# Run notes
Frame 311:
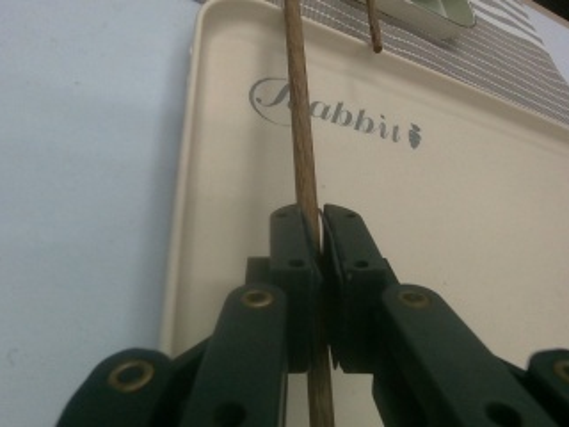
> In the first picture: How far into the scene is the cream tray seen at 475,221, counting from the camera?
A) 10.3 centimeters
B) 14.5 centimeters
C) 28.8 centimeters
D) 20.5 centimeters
D
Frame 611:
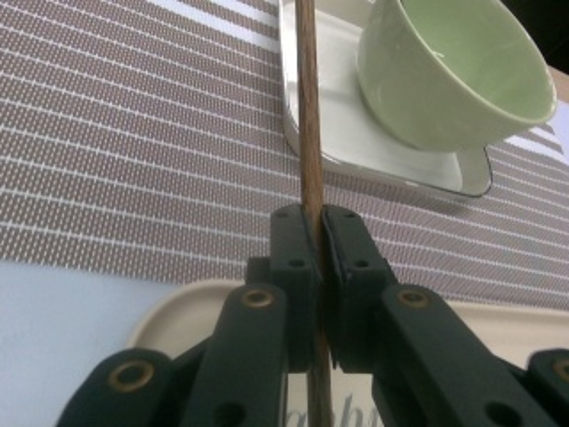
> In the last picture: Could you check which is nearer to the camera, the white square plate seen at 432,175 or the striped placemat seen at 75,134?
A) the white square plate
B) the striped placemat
B
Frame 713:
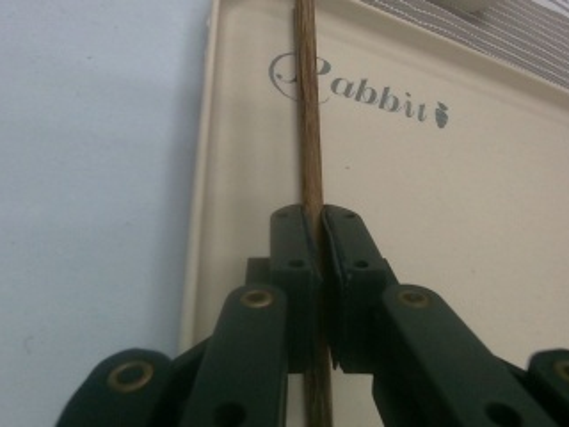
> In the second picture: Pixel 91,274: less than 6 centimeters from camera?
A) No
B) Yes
A
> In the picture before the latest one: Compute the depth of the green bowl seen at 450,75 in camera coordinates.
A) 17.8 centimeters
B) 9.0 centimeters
A
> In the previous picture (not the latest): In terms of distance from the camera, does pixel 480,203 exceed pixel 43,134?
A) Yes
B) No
A
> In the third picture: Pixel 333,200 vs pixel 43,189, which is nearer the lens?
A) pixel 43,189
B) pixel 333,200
A
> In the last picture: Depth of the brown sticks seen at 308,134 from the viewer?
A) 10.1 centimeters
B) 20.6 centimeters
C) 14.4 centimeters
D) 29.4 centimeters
C
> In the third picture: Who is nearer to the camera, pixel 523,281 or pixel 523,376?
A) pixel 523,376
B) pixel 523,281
A
